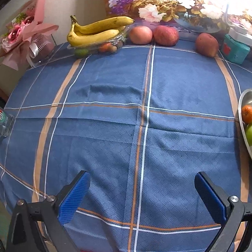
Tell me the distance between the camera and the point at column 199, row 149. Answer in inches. approx. 7.4 inches
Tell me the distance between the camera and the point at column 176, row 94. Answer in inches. approx. 9.5 inches
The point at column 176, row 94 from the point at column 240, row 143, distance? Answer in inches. approx. 6.8 inches
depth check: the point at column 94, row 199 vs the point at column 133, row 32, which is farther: the point at column 133, row 32
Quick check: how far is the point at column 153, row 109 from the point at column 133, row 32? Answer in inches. approx. 10.6 inches
